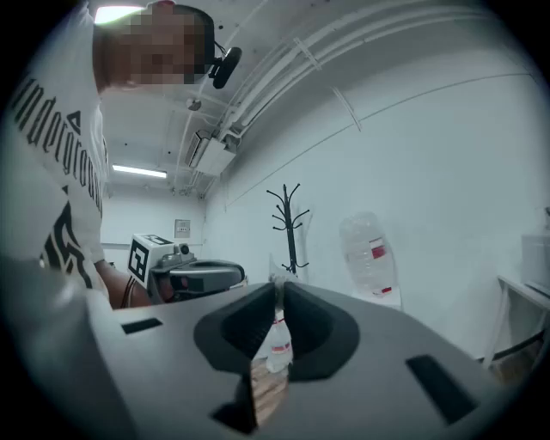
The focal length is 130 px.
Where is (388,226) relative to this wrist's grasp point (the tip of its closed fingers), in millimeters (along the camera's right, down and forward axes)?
(788, 14, 641)

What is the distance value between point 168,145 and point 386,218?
410.4 centimetres

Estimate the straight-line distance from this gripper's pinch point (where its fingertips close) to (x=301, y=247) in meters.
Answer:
1.227

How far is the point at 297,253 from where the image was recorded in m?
1.302

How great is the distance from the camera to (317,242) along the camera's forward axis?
1.155 metres

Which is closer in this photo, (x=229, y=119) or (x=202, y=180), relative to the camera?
(x=229, y=119)

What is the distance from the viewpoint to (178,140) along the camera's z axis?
89.92 inches

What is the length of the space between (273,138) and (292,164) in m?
0.690

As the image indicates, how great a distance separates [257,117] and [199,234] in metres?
3.981

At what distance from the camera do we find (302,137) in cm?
138.9

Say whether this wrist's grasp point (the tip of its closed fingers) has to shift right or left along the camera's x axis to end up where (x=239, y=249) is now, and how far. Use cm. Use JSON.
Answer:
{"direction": "left", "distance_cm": 67.0}

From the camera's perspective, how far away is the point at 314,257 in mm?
1156

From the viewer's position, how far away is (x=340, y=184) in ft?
3.417

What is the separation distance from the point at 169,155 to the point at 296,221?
3.656 metres

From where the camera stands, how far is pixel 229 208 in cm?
267.6

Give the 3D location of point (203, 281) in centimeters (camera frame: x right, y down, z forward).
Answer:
(-9.9, 8.6, 14.9)

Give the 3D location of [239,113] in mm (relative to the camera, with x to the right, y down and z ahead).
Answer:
(-501, -1359, 1392)

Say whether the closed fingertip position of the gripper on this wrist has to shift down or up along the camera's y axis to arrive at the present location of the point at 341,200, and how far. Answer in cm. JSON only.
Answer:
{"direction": "up", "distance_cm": 19.1}

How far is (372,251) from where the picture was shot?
0.608 meters

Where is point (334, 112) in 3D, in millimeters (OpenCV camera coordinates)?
(602, -1110, 1086)

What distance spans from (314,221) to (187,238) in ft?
13.871

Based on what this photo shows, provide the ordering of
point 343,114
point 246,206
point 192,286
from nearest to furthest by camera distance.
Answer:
point 192,286 < point 343,114 < point 246,206

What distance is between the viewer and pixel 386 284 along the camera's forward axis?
56.6 centimetres

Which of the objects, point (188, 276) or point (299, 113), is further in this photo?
point (299, 113)

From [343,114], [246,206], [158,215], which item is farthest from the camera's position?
[158,215]

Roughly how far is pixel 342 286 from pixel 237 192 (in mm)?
2315

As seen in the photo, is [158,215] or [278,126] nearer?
[278,126]
